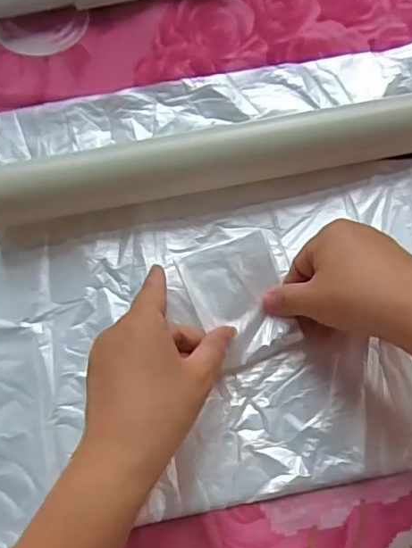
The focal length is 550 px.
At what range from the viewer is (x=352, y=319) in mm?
297

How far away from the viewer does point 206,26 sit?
45.3cm

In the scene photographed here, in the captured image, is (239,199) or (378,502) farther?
(239,199)

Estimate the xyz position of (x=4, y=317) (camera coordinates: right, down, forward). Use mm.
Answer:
(-135, 31, 386)

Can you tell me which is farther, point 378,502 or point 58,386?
point 58,386

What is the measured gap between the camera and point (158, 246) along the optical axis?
0.39m

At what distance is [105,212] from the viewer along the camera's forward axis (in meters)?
0.40

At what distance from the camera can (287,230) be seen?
1.280ft

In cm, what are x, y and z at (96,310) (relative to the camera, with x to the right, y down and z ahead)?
(-7.3, 2.6, 38.1)

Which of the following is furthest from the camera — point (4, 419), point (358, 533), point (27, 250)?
point (27, 250)

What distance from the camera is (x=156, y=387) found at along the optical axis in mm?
290

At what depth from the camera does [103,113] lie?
0.43 metres

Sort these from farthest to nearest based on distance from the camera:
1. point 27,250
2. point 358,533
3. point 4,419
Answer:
point 27,250 > point 4,419 > point 358,533

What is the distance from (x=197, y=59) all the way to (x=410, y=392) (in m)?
0.29

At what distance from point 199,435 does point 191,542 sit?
0.217ft

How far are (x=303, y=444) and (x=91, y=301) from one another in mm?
171

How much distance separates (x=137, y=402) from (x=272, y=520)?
125mm

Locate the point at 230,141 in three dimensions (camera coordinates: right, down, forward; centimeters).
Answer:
(1.8, -9.1, 40.2)

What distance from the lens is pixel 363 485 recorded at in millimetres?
329

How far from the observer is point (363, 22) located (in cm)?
44.5

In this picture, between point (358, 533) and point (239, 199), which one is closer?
point (358, 533)

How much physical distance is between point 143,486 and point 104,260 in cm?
16.8

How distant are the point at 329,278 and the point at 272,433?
10.8cm
